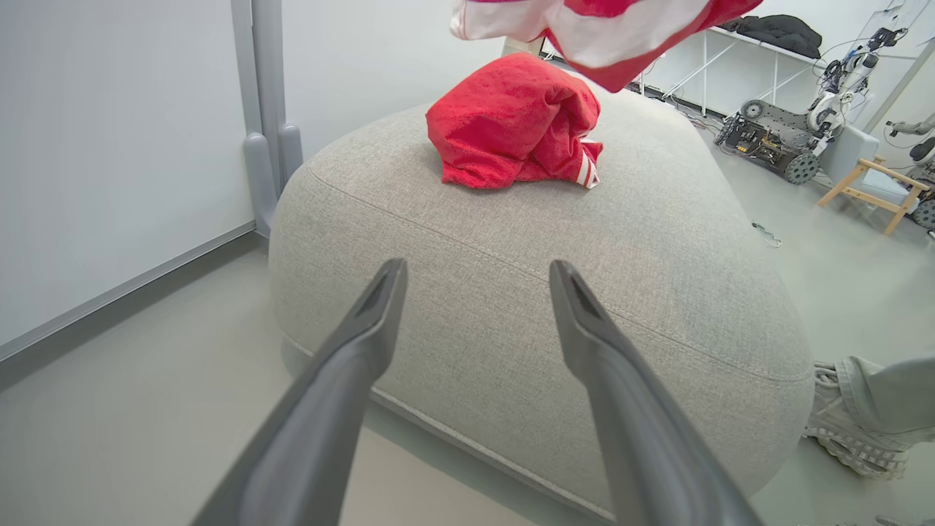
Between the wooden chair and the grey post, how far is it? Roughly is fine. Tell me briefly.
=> It's about 3.05 metres.
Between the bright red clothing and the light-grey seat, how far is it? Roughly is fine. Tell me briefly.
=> It's about 0.11 metres.
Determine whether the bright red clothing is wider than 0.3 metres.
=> no
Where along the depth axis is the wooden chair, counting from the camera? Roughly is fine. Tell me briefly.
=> Roughly 1.98 metres from the viewpoint.
